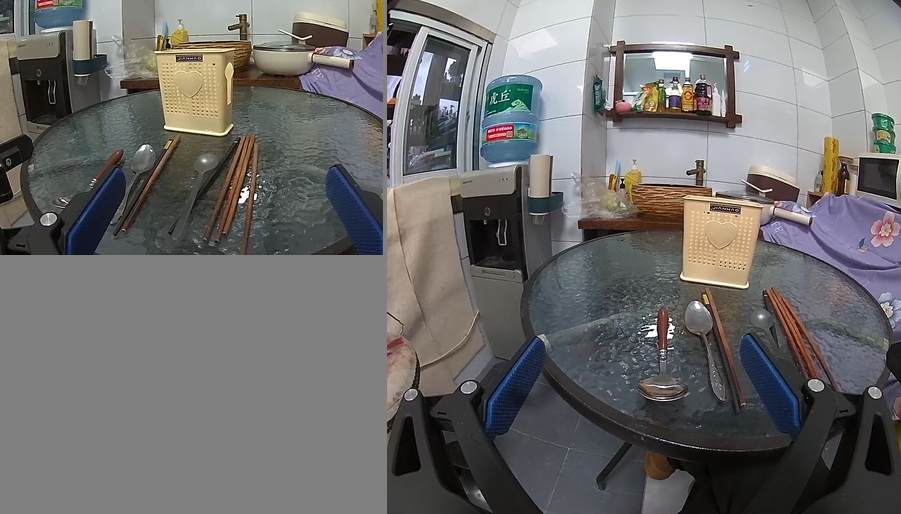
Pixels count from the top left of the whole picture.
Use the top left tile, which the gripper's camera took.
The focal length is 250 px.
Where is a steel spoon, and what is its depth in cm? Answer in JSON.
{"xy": [142, 158], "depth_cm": 33.6}
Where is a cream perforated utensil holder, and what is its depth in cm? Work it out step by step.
Position in the image: (197, 91)
Edge pixels: (194, 49), (195, 133)
Span in pixels = sqrt((195 - 194)^2 + (133 - 49)^2) = 84 px
Real span: about 15.9 cm
Distance = focal length * real span / span in pixels = 250 * 15.9 / 84 = 47.3 cm
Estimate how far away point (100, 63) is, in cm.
100.7
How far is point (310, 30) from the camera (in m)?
1.14
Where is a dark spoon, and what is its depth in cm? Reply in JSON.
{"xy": [198, 187], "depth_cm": 29.6}
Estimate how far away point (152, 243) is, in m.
0.20
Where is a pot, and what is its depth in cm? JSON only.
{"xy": [283, 59], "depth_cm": 98.6}
